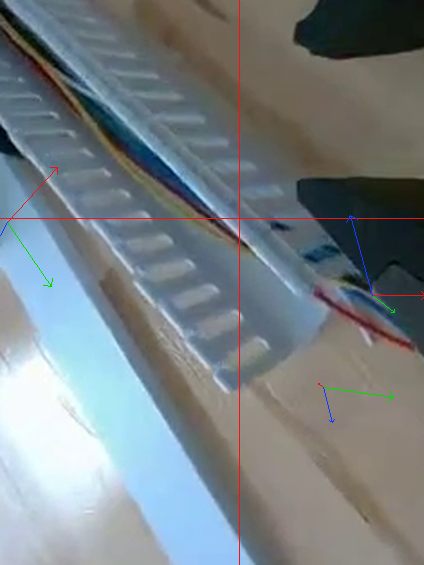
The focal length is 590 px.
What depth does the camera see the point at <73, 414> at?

About 33.8 centimetres.

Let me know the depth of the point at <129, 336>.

About 29.2 centimetres.

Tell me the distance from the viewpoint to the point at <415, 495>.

About 21.8 centimetres.

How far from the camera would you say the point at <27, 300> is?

About 33.1 centimetres.

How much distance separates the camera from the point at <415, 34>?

About 8.4 centimetres.

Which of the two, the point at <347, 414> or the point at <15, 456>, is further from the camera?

The point at <15, 456>.

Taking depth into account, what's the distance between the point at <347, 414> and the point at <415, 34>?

About 16.7 centimetres.

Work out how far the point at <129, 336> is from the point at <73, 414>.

About 7.4 centimetres.

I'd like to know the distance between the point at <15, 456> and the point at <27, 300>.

About 11.3 centimetres.

